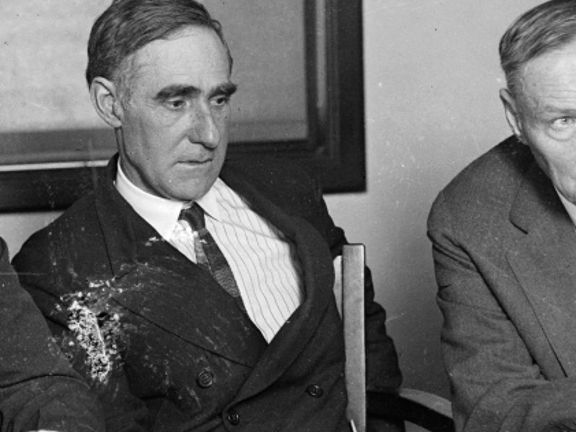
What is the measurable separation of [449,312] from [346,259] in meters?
0.25

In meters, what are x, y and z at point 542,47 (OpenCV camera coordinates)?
(0.45, -0.30, 2.17)

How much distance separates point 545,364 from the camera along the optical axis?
220cm

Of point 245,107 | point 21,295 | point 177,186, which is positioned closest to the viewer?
point 21,295

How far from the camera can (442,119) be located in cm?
343

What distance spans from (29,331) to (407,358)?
5.41 ft

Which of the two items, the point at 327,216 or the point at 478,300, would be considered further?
the point at 327,216

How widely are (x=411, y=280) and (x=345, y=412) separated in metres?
0.90

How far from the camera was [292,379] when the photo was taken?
8.32 ft

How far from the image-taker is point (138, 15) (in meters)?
2.60

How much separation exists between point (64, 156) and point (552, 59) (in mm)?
1428

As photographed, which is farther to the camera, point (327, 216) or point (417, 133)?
point (417, 133)

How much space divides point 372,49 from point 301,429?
1.26 meters

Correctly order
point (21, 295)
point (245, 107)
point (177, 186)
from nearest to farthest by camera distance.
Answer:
point (21, 295)
point (177, 186)
point (245, 107)

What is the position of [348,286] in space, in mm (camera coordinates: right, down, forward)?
(119, 139, 2391)

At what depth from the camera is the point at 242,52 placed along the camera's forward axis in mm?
3287

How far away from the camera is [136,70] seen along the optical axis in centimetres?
261

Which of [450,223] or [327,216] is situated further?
[327,216]

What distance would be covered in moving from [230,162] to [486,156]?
648 mm

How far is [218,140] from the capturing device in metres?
2.60

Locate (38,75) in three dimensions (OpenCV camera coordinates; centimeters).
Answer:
(-64, -36, 312)

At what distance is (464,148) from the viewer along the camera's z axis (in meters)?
3.45

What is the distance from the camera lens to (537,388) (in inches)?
80.6
